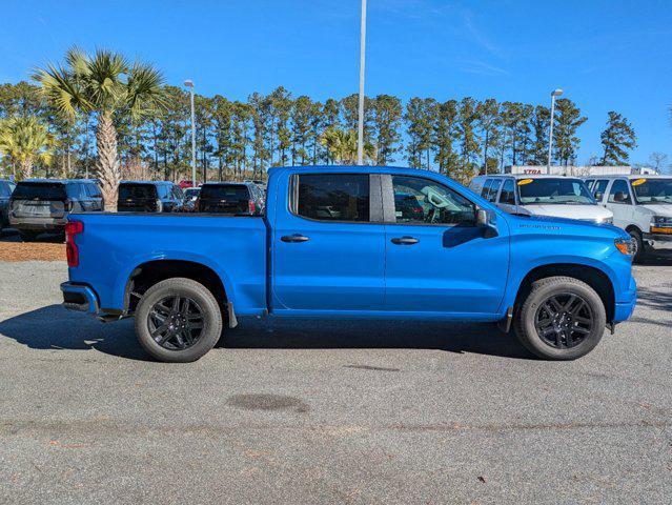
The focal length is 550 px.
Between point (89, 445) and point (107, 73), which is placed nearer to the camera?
point (89, 445)

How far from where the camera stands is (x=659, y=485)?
3094 mm

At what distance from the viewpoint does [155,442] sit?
358cm

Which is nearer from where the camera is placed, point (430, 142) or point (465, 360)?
point (465, 360)

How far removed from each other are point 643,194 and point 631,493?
11.4 meters

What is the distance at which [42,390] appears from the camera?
4.44 meters

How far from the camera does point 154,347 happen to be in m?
5.07

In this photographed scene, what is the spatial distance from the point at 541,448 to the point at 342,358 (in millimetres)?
2245

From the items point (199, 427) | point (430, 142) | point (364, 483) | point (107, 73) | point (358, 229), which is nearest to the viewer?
point (364, 483)

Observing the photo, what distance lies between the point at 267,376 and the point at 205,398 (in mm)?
672

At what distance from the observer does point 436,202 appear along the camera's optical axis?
5223 millimetres

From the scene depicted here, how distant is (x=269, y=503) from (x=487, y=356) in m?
3.20

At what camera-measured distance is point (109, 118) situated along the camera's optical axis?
629 inches

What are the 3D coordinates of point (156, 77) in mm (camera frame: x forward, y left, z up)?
(15922, 5240, 5102)

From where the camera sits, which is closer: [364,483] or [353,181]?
[364,483]

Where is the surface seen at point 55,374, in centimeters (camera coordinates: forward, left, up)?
(485, 249, -108)

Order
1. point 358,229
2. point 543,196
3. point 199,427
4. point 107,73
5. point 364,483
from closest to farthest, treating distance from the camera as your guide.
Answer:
point 364,483 < point 199,427 < point 358,229 < point 543,196 < point 107,73

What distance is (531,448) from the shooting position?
3.54 m

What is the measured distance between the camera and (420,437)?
3.69 meters

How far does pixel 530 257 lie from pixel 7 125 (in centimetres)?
3988

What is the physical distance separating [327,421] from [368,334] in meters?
2.38

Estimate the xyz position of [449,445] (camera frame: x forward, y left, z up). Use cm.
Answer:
(357, -74, -126)

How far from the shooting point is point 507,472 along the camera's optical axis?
128 inches
